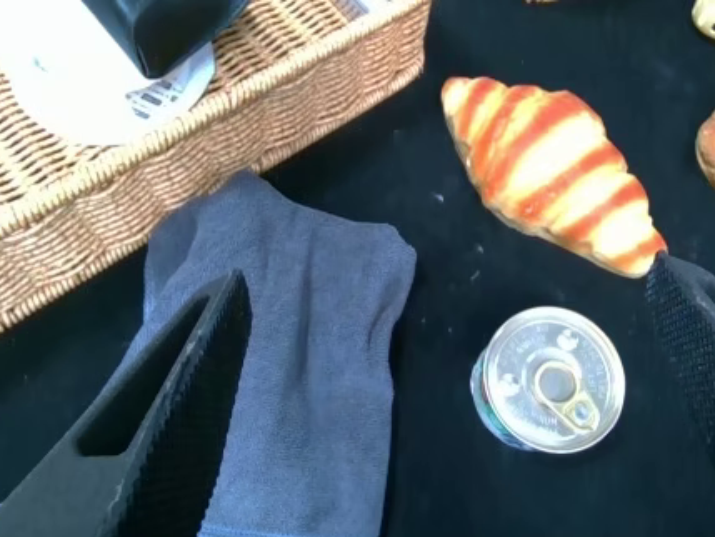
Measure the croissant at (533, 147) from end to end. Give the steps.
Physical size ≈ 12.5 cm
Edge pixels: (491, 78), (610, 271)
Size in pixels = √((610 − 491)² + (271 − 78)²) = 227 px
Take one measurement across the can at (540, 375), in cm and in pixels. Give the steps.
Physical size ≈ 6.6 cm
Edge pixels: (496, 331), (602, 438)
Size in pixels = √((602 − 496)² + (438 − 331)²) = 151 px
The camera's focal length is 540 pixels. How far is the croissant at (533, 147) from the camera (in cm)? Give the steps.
Depth = focal length × physical size / size in pixels = 540 × 12.5 / 227 = 29.7 cm
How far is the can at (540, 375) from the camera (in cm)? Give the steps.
Depth = focal length × physical size / size in pixels = 540 × 6.6 / 151 = 23.6 cm
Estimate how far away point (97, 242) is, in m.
0.251
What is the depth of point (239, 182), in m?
0.272
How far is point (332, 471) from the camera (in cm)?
24.0
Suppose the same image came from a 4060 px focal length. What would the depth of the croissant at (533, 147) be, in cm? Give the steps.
Depth = focal length × physical size / size in pixels = 4060 × 12.5 / 227 = 223.6 cm
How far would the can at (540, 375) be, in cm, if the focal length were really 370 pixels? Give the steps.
Depth = focal length × physical size / size in pixels = 370 × 6.6 / 151 = 16.2 cm
